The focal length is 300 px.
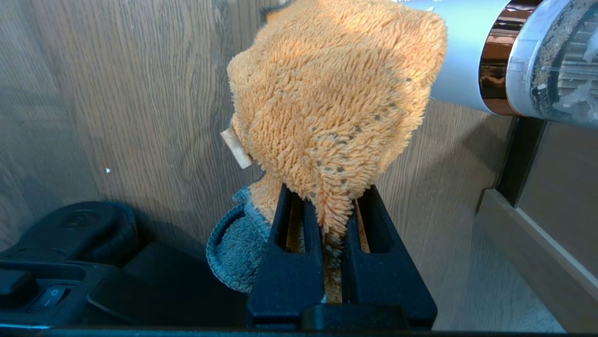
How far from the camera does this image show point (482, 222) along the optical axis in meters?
0.453

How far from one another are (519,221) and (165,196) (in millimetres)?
505

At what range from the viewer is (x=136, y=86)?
403mm

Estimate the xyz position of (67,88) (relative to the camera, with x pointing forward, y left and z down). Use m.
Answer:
(0.409, 0.321, -0.110)

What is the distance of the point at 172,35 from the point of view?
1.226ft

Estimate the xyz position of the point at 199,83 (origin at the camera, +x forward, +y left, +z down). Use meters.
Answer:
(0.398, 0.134, -0.113)

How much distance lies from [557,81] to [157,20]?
39.9cm

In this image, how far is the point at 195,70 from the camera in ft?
1.284

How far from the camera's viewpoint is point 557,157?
33.6 centimetres

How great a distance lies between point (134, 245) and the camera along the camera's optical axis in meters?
0.462

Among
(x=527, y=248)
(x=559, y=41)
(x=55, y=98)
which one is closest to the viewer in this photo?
(x=559, y=41)

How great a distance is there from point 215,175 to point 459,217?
389 mm

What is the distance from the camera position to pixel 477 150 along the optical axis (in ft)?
1.395

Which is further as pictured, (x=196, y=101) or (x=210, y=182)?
(x=210, y=182)

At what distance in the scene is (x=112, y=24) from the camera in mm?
371

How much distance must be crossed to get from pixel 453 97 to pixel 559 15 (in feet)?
0.237

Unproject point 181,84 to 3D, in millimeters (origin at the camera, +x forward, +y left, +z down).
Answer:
(399, 159, -113)

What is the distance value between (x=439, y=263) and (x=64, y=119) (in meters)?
0.633

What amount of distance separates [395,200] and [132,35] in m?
0.430

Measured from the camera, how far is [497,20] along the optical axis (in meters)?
0.164

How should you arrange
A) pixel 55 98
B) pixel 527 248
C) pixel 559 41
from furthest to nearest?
pixel 55 98
pixel 527 248
pixel 559 41

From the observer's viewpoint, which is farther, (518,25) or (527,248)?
(527,248)

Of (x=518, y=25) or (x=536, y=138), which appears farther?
(x=536, y=138)
